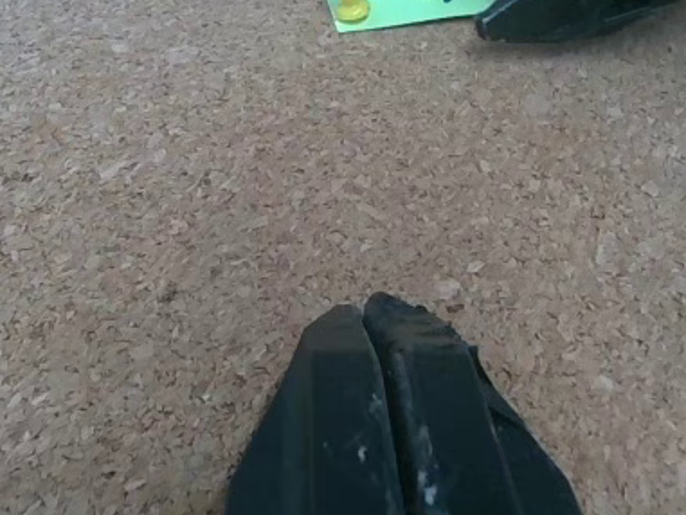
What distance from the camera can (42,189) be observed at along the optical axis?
4.65 inches

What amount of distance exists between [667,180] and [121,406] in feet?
0.340

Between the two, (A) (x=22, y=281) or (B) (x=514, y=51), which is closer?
(A) (x=22, y=281)

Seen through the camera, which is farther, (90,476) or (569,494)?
(90,476)

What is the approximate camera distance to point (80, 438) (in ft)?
0.301

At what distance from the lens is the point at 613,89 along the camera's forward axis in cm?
15.0

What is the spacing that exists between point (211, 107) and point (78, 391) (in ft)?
0.204

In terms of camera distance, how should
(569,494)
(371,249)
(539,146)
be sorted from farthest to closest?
1. (539,146)
2. (371,249)
3. (569,494)

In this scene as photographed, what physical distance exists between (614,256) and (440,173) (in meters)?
0.033

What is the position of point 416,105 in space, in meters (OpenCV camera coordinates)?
(0.014, -0.030, 0.141)

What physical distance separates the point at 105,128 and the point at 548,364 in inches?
3.41

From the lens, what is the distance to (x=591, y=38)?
0.161m

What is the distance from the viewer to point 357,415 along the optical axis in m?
0.070

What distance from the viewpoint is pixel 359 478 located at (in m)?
0.062

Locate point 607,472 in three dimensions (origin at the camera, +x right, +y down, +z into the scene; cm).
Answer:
(3.5, 2.9, 9.6)

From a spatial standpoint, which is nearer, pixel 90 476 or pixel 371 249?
pixel 90 476

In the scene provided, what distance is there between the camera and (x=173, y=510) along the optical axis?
8.7 cm

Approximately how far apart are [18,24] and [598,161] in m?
0.121

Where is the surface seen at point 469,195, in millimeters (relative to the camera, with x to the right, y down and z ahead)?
(22, -11, 126)

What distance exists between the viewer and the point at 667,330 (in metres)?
0.112

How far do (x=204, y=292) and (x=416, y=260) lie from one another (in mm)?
34

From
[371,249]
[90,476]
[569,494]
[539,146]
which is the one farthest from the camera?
[539,146]

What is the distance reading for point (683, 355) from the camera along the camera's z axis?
0.109 meters
